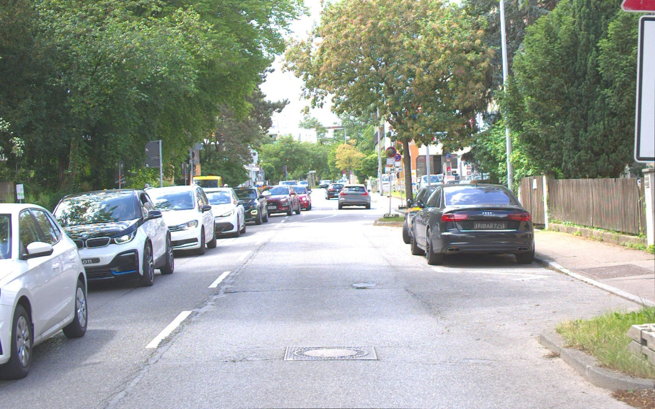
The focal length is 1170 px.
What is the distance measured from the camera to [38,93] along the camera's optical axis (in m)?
39.3

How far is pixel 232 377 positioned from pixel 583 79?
21.4 m

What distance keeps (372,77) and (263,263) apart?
18.1 meters

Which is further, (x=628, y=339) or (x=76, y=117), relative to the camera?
(x=76, y=117)

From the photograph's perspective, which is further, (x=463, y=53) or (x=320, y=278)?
(x=463, y=53)

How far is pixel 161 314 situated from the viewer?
556 inches

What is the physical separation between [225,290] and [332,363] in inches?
281

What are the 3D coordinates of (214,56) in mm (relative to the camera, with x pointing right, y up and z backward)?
(-4771, 6132, -50109)

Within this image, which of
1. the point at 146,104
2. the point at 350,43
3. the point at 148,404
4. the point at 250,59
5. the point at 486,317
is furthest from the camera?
the point at 250,59

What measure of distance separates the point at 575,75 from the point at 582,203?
11.1ft

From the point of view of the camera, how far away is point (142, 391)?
883 centimetres

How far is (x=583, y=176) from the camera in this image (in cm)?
2872

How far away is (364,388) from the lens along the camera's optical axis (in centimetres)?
866

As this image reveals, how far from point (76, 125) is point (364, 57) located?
1024 cm

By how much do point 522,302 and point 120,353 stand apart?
5.92 meters

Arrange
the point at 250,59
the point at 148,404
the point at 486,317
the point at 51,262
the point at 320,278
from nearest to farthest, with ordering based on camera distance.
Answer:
the point at 148,404 → the point at 51,262 → the point at 486,317 → the point at 320,278 → the point at 250,59

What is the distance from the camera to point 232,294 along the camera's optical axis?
16.4 metres

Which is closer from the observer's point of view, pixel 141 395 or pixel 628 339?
pixel 141 395

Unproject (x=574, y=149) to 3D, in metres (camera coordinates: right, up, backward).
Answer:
(6.24, 1.27, -29.26)

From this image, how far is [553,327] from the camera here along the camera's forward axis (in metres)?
12.1

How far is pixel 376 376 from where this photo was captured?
9173mm

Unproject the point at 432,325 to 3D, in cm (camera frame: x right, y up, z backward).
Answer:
(114, -132, -1238)

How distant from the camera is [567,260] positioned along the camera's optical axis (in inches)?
820
